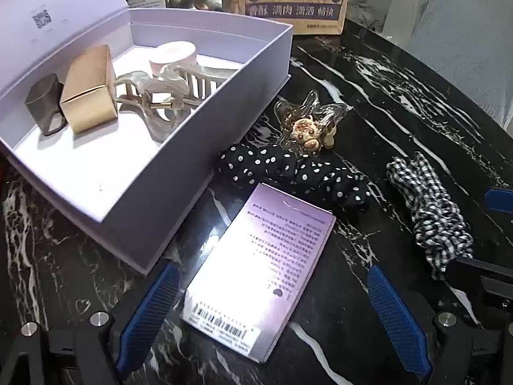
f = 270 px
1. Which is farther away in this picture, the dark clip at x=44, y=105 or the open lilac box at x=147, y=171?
dark clip
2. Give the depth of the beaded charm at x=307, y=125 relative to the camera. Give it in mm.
172
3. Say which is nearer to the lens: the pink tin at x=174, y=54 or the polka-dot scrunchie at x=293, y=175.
polka-dot scrunchie
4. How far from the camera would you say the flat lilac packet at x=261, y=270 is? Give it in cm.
13.2
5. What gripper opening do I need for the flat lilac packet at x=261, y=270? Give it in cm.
5.0
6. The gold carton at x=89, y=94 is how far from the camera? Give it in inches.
6.8
